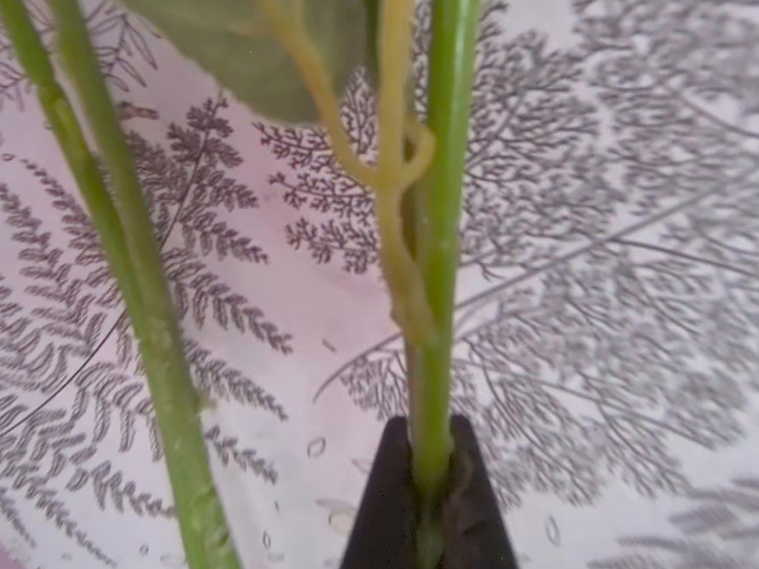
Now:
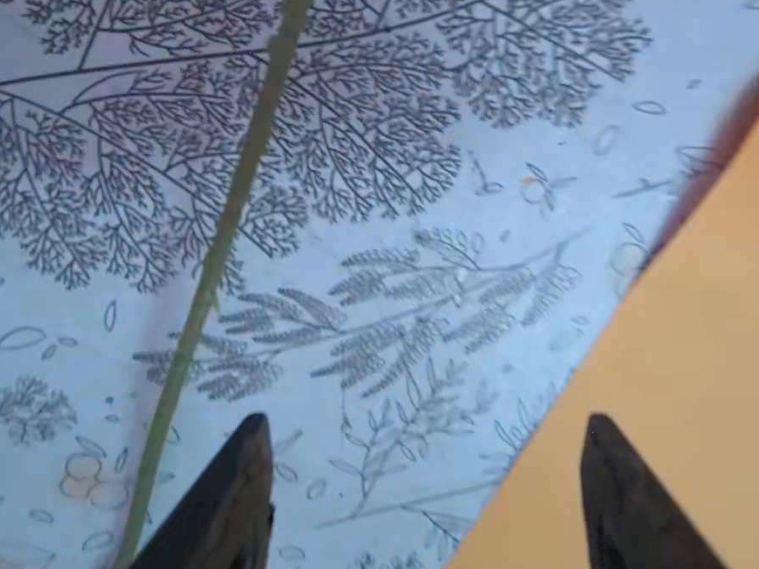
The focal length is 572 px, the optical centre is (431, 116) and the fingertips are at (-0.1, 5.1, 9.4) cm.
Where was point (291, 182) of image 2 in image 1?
[711, 364]
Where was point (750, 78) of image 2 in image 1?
out of view
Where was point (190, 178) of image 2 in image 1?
[589, 385]
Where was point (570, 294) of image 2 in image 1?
out of view
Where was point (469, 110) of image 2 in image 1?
out of view
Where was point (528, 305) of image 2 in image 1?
out of view
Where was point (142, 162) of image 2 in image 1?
[533, 381]
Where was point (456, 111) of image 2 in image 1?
out of view
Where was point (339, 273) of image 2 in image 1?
out of view
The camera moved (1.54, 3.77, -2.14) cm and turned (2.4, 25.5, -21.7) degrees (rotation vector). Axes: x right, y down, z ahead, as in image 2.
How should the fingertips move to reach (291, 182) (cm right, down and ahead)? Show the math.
Same point in image 1: (711, 364)
Lens distortion: small
With the camera's turn undone = (711, 364) rotated by (-2.4, -25.5, 21.7) degrees = (338, 410)
Disparity in y = 410 - 182 = 228 px
Pixels from centre = 410 - 116 = 294 px
Depth = (focal length × move down - pixels from centre × move ahead) / disparity = (572 × 3.77 - 294 × (-2.14)) / 228 = (2156.44 - (-629.16)) / 228 = 2785.6 / 228 = 12.2 cm
Right of the camera = (x - centre x) × depth / focal length = (291 - 431) × 12.2 / 572 = -3.0 cm
Down from the camera = (y - centre y) × depth / focal length = (182 - 116) × 12.2 / 572 = 1.4 cm
From the fingertips = (right, down, depth) - fingertips = (-3.0, 1.4, 12.2) - (-0.1, 5.1, 9.4) = (-2.9, -3.7, 2.8) cm
Would the fingertips close on that exact spot? no
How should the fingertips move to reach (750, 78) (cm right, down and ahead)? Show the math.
Same point in image 1: out of view, so can't triangulate
Depth by eye ≈ 13.2 cm
Right of the camera = (x - centre x) × depth / focal length = (750 - 431) × 13.2 / 572 = 7.4 cm
Down from the camera = (y - centre y) × depth / focal length = (78 - 116) × 13.2 / 572 = -0.9 cm
From the fingertips = (right, down, depth) - fingertips = (7.4, -0.9, 13.2) - (-0.1, 5.1, 9.4) = (7.5, -6.0, 3.8) cm
Would the fingertips close on that exact spot? no
